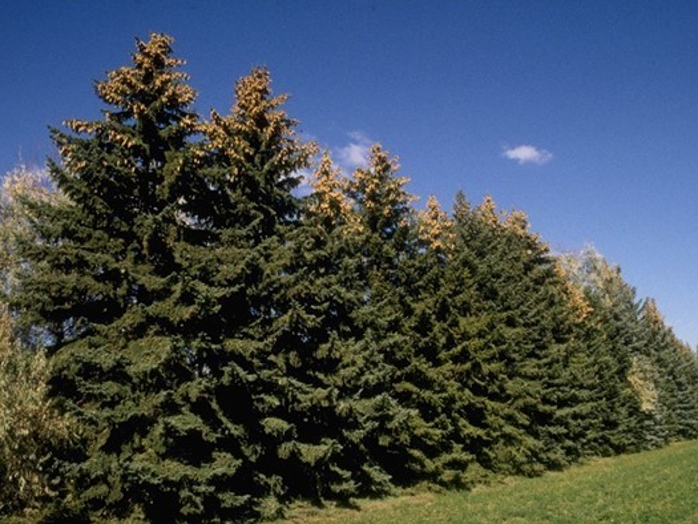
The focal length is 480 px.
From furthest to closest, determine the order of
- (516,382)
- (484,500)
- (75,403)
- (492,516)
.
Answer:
(516,382) → (484,500) → (492,516) → (75,403)

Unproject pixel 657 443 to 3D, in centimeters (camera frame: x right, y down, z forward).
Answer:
(2863, 1684, 4310)

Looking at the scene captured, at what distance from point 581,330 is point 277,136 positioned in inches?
1207

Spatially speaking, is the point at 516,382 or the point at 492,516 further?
the point at 516,382

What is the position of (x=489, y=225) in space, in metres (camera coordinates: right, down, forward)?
(10.40, -2.69, 34.99)

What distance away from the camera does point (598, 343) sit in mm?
37684

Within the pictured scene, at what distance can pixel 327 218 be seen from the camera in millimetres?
20127

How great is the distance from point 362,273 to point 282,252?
7.07 meters

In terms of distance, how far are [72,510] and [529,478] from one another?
21691 mm

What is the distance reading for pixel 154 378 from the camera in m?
12.6

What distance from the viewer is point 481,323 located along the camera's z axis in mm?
23146

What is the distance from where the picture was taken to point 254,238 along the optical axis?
16.5 meters

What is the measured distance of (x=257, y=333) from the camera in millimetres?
14542

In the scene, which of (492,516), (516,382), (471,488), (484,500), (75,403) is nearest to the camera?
(75,403)

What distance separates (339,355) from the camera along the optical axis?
17.0 meters

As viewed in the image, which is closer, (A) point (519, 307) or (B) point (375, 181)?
(B) point (375, 181)

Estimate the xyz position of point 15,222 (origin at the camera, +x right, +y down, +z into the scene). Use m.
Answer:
(-11.32, -1.33, 17.12)

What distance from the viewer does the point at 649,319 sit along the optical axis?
57474 mm

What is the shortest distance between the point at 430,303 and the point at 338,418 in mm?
7458

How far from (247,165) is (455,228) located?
54.1ft

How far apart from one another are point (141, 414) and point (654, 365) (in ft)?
175

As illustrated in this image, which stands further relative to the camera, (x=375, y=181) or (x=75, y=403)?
(x=375, y=181)

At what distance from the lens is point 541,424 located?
2971cm
